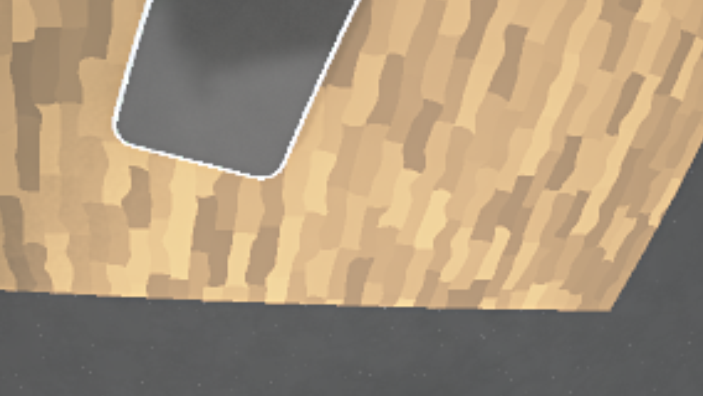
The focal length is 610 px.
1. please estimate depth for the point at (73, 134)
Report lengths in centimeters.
23.4
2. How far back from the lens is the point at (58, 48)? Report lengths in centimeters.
21.3
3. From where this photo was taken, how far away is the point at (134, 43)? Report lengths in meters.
0.213
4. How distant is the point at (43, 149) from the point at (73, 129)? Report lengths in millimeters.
17
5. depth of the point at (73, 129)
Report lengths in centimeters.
23.3
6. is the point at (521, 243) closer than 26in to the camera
Yes
